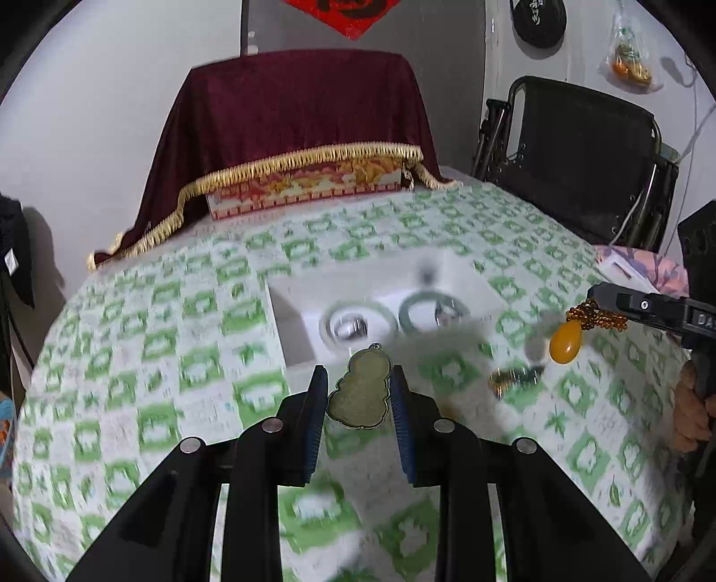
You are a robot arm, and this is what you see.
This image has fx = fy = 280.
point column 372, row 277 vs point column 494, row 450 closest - point column 494, row 450
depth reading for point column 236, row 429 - 16.6 cm
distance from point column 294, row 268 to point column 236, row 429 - 19.9 cm
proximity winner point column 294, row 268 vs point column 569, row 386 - point column 569, row 386
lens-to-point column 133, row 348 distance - 21.2 cm
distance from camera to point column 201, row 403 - 17.8 cm
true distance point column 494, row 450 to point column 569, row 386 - 19.6 cm
